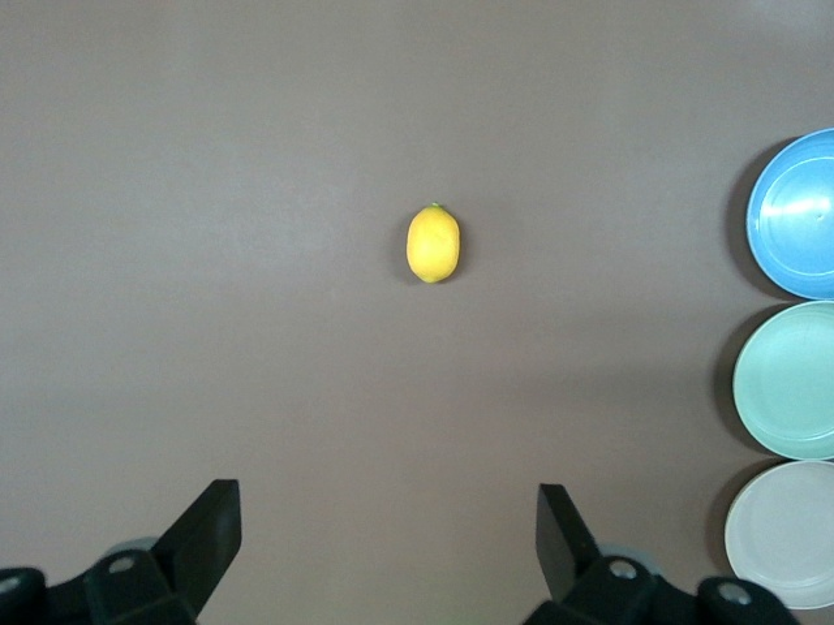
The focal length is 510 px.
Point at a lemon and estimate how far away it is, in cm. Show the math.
Location: (433, 250)
Endpoints: (433, 205), (433, 281)
Apparent size = 281 − 205 = 76 px
True size ≈ 8.7 cm
Depth = focal length × true size ÷ apparent size = 510 × 8.7 ÷ 76 = 58.4 cm
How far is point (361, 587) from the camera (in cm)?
67.4
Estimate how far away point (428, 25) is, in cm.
59.3
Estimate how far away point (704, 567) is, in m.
0.66
